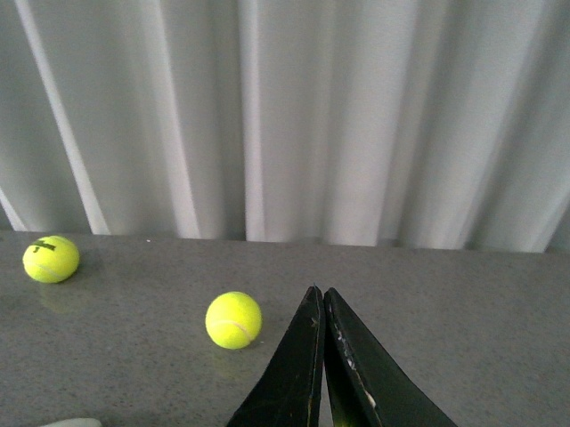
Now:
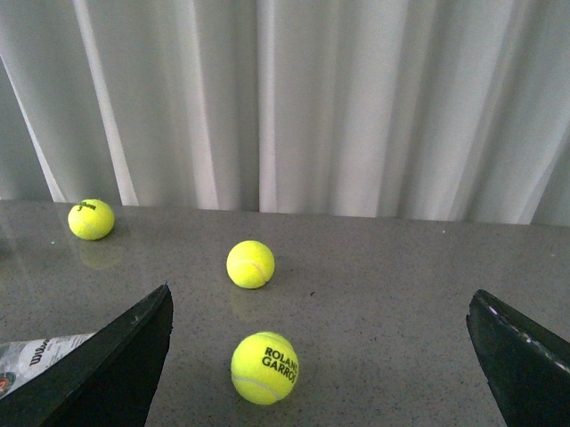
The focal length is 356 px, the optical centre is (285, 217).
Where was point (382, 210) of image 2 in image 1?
[383, 237]
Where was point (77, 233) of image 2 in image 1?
[34, 277]
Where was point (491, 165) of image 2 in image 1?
[503, 187]
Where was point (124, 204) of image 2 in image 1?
[93, 232]
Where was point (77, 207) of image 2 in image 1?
[33, 248]
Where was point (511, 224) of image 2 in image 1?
[525, 253]
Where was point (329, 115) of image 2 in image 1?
[323, 135]
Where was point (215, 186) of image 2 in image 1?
[196, 214]
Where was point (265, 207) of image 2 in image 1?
[253, 235]
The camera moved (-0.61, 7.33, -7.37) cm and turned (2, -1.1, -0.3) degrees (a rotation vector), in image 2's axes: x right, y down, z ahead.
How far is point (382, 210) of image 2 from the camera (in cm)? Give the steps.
Same point in image 1: (383, 237)
Lens distortion: small
With the camera's turn undone = (383, 237) rotated by (-2, 1.1, 0.3) degrees = (391, 250)
Shift in y = 250 - 210 = 40 px
Pixels from centre = 250 - 217 = 33 px
Depth = (focal length * move down - pixels from centre * move ahead) / shift = (356 * 7.33 - 33 * (-7.37)) / 40 = (2609.48 - (-243.21)) / 40 = 2852.69 / 40 = 71.3 cm
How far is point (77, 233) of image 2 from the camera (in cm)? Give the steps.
Same point in image 1: (34, 277)
Lens distortion: small
With the camera's turn undone = (34, 277) rotated by (-2, 1.1, 0.3) degrees = (42, 288)
Shift in y = 288 - 233 = 55 px
Pixels from centre = 288 - 217 = 71 px
Depth = (focal length * move down - pixels from centre * move ahead) / shift = (356 * 7.33 - 71 * (-7.37)) / 55 = (2609.48 - (-523.27)) / 55 = 3132.75 / 55 = 57.0 cm
